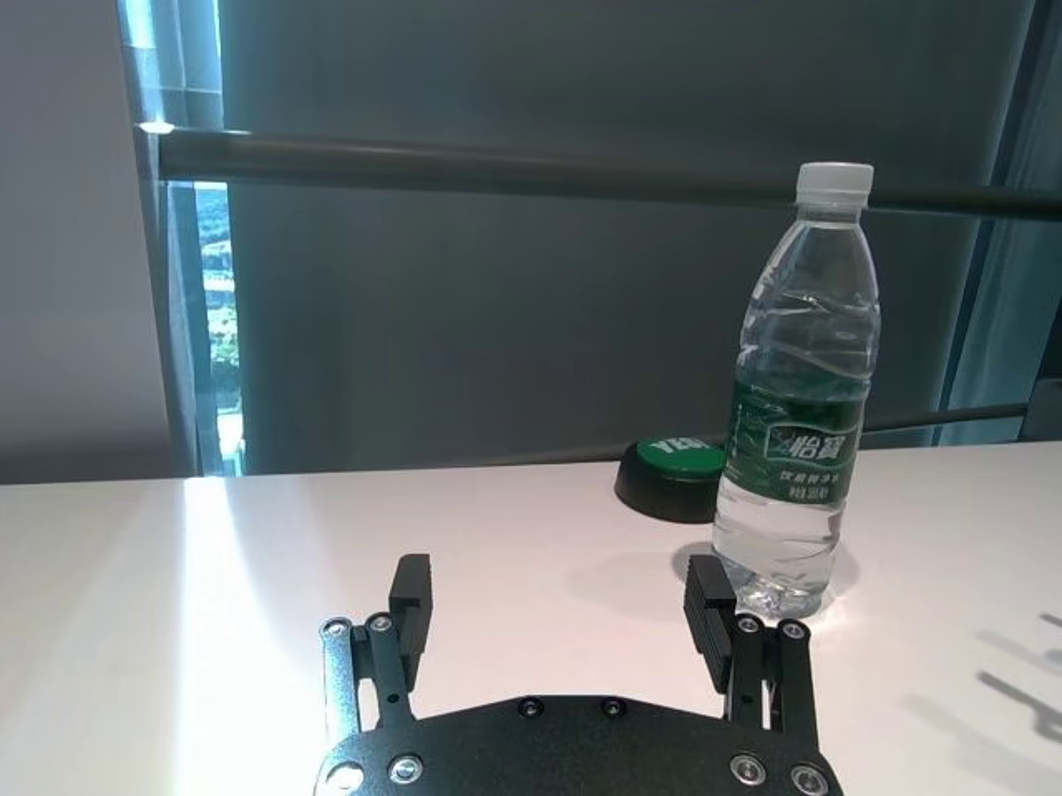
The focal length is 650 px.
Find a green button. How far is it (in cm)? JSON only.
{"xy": [681, 455], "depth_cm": 44.7}
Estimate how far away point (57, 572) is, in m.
0.341
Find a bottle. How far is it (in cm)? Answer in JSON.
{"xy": [813, 315], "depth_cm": 28.8}
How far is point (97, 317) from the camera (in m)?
0.455
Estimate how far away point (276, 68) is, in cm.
78.2
